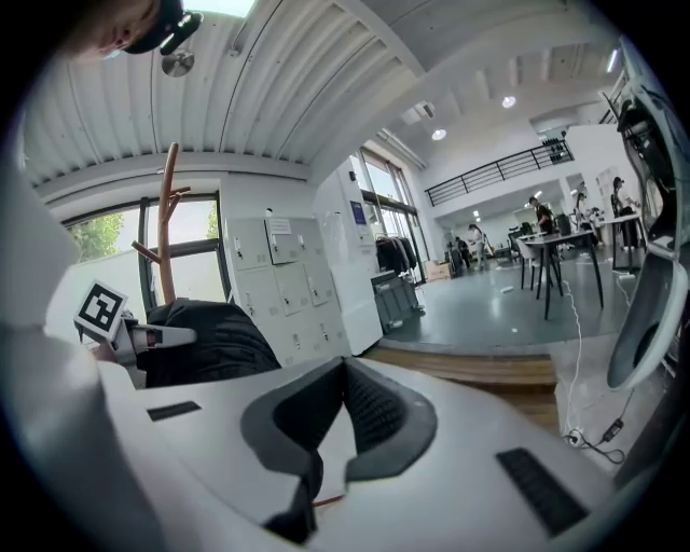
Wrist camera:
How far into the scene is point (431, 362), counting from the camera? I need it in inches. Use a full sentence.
The estimated depth of point (431, 362) from the camera is 52.0 in.

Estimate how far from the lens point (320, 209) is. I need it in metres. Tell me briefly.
The distance between the lens and point (320, 209) is 2.298 m.

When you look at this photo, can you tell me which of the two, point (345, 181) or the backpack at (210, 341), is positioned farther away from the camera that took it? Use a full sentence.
Between the backpack at (210, 341) and point (345, 181), the one that lies farther from the camera is point (345, 181).

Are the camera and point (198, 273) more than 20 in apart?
Yep.

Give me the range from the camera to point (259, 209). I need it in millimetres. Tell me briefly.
Point (259, 209) has a depth from the camera of 1699 mm.

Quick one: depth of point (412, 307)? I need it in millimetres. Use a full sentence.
From the viewpoint of this photo, point (412, 307) is 2634 mm away.

